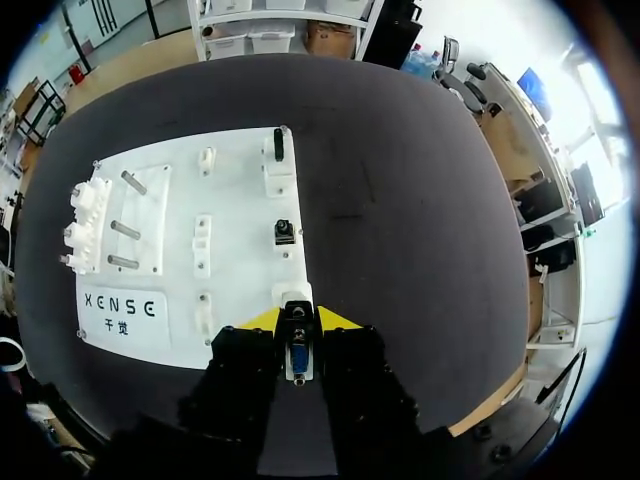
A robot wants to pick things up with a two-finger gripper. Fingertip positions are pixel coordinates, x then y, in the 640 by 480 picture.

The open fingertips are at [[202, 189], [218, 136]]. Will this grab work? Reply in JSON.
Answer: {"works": true}

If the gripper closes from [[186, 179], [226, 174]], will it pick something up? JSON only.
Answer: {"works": false, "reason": "misses"}

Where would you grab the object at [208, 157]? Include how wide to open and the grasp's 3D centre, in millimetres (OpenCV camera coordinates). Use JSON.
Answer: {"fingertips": [[193, 162], [223, 160]], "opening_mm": 34, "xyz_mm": [-107, -77, 198]}

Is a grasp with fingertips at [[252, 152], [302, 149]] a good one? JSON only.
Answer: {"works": true}

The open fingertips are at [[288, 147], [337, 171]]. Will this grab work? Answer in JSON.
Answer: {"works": false, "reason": "finger_hits_object"}

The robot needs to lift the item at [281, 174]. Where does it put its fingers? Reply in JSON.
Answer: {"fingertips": [[253, 155], [303, 159]]}

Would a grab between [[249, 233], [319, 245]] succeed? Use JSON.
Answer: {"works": true}

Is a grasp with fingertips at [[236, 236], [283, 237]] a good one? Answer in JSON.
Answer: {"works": false, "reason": "finger_hits_object"}

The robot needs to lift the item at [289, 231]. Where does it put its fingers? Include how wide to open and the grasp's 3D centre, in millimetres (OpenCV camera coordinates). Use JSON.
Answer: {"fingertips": [[262, 239], [305, 240]], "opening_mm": 38, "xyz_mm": [-22, 5, 187]}

